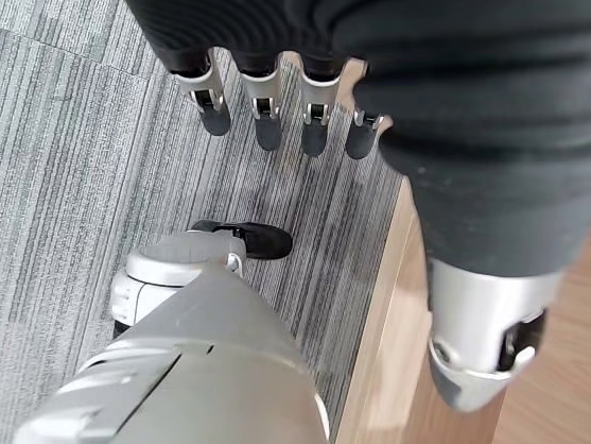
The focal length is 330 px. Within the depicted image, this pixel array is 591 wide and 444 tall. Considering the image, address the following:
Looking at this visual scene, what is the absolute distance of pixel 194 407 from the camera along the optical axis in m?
0.090

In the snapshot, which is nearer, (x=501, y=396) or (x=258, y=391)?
(x=258, y=391)

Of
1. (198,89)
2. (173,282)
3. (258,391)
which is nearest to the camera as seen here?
(258,391)

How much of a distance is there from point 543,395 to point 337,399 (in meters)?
0.386

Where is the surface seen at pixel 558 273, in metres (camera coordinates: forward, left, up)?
(0.064, -0.050, -0.010)

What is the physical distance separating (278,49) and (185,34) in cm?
2.4

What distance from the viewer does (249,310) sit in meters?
0.167

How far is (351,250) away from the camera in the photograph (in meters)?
0.670

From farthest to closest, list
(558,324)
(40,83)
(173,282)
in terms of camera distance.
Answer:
(558,324) → (40,83) → (173,282)

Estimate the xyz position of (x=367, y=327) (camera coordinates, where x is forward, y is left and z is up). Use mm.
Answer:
(674, -147, -215)

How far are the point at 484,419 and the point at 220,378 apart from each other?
0.841 metres

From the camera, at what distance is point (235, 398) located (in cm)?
9.7

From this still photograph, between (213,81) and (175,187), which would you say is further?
(175,187)

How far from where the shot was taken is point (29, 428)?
9.1cm

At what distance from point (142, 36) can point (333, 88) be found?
525 millimetres

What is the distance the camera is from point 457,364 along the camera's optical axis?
8.2 centimetres

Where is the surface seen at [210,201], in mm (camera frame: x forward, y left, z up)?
(591, 152, 37)

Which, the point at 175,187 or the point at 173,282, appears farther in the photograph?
the point at 175,187

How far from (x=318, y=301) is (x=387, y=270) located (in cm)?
15.1

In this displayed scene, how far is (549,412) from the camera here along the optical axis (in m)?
0.610

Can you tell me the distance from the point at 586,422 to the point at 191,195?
0.775 meters

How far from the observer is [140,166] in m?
0.560

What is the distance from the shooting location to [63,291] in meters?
0.539
